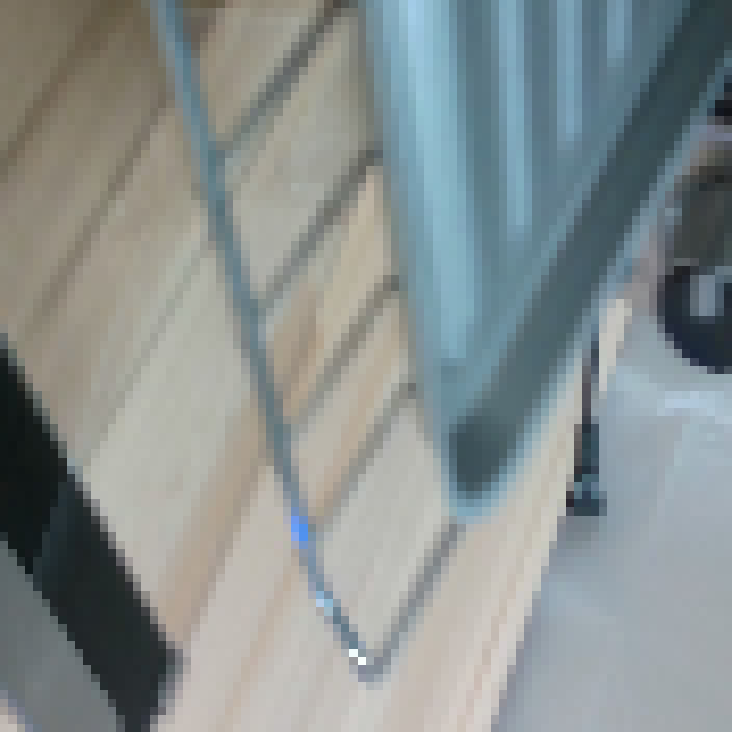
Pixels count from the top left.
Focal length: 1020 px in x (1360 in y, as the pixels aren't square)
* **the point at x=719, y=694 distance from lens:** 688 mm
* **sensor-to-point at x=195, y=37 distance:** 264 mm
* **deeper of the point at x=569, y=445 and the point at x=228, y=453:** the point at x=569, y=445
* **viewer distance to the point at x=578, y=652:** 708 mm
* **measured depth of the point at x=128, y=303:** 266 mm
* **the point at x=103, y=428 z distance from camera:** 268 mm
* **the point at x=719, y=694 distance from the point at x=578, y=652:** 92 mm
